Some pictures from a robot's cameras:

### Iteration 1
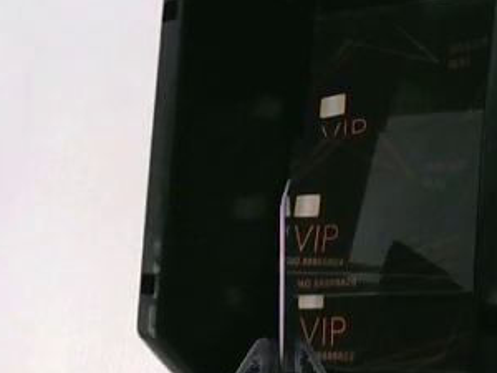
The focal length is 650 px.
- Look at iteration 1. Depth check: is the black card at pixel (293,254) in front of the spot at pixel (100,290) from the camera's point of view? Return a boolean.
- True
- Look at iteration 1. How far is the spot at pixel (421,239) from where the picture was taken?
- 8.8 in.

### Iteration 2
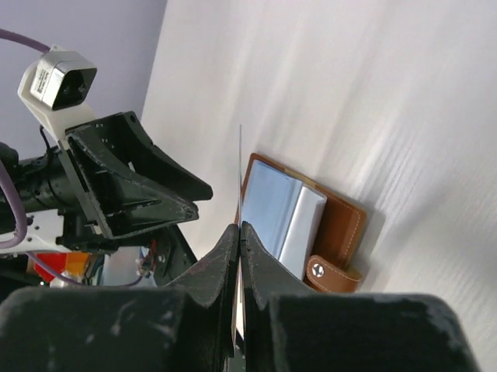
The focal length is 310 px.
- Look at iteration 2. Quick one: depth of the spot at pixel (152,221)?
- 10.4 in.
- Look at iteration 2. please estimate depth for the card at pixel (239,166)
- 13.5 in.
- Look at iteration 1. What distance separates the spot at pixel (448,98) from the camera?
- 9.0 in.
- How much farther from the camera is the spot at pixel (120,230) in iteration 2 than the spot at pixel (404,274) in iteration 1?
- 1.7 in.
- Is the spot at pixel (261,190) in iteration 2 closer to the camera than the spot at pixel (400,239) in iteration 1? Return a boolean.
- False
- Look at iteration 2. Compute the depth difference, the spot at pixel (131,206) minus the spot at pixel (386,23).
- 1.5 in.
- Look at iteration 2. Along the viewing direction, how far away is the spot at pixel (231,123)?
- 15.3 in.
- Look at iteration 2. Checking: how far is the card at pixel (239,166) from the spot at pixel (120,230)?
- 5.6 in.
